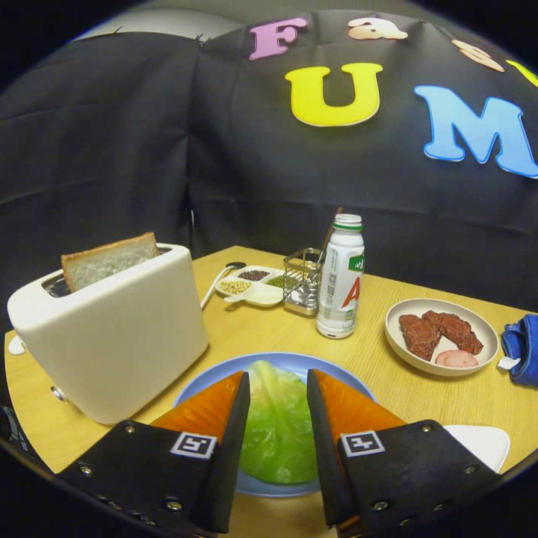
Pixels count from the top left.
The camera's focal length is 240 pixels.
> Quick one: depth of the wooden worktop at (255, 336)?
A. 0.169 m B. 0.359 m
B.
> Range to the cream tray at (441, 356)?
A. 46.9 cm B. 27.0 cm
B.
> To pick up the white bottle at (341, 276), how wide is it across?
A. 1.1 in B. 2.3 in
B.
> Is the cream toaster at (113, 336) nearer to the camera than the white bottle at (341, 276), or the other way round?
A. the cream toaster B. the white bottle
A.
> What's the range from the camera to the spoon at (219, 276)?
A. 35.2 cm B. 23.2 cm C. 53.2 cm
C.
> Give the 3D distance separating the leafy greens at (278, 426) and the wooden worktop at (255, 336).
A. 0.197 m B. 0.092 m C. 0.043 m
A.
